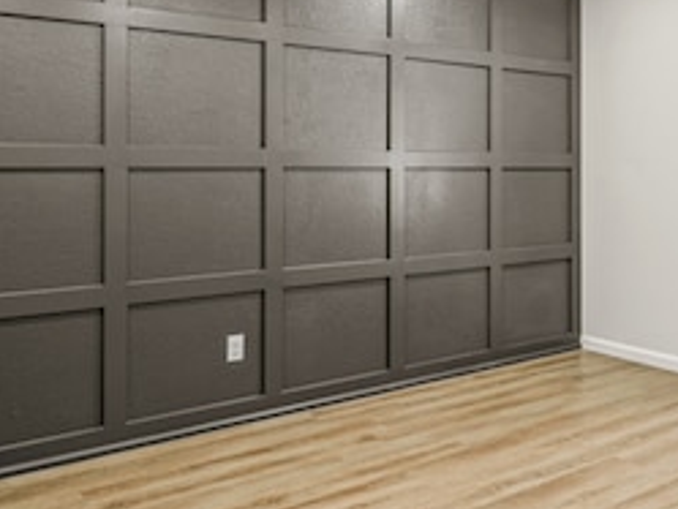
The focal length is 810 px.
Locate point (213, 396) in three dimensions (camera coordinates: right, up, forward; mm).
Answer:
(-559, -664, 4276)

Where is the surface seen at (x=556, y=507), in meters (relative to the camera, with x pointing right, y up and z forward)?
(0.83, -0.94, 3.06)

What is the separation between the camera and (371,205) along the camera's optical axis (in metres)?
4.61

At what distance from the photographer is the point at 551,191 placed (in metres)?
5.35

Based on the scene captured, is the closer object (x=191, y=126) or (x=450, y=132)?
(x=191, y=126)

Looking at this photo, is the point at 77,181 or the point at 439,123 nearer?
the point at 77,181

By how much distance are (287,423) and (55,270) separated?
51.3 inches

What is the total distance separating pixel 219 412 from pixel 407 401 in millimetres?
968

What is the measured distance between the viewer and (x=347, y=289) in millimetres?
4594

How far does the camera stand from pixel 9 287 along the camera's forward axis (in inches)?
149

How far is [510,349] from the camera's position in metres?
5.24

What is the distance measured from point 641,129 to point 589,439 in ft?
7.15

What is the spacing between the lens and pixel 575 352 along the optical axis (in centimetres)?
551

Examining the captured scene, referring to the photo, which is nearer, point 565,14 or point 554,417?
point 554,417

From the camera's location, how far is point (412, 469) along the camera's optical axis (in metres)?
3.56

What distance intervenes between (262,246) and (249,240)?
0.07 metres

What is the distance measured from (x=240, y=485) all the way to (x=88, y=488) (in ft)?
1.95

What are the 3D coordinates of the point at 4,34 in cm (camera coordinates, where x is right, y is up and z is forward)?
(-135, 94, 366)

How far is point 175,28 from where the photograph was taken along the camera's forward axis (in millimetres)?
3971

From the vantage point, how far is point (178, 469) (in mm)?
3774

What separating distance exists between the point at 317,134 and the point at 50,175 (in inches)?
50.4
